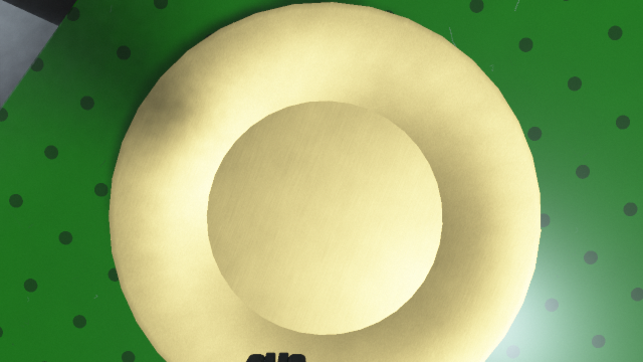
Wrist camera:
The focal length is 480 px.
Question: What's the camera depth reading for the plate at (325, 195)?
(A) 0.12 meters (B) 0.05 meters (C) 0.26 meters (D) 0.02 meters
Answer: C

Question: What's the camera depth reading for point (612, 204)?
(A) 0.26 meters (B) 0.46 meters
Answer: A

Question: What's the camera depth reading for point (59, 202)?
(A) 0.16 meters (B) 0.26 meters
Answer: B

